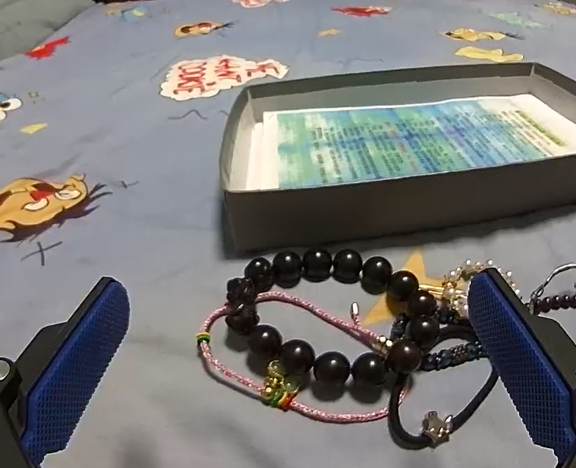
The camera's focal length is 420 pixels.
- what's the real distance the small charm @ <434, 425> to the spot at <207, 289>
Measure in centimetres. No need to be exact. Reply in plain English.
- The distance from the small charm @ <434, 425> to the spot at <207, 289> is 12 cm.
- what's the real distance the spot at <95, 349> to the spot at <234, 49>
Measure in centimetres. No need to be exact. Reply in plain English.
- The distance from the spot at <95, 349> to the spot at <234, 49> is 56 cm.
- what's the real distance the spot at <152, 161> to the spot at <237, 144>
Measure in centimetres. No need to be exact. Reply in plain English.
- The distance from the spot at <152, 161> to the spot at <237, 144> is 7 cm.
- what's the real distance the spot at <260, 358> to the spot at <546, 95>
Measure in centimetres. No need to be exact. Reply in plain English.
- The distance from the spot at <260, 358> to the spot at <546, 95> is 36 cm.
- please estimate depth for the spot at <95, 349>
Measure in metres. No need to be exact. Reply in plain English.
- In camera coordinates, the spot at <95, 349> has a depth of 0.09 m.
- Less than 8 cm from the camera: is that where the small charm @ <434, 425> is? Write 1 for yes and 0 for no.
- 0
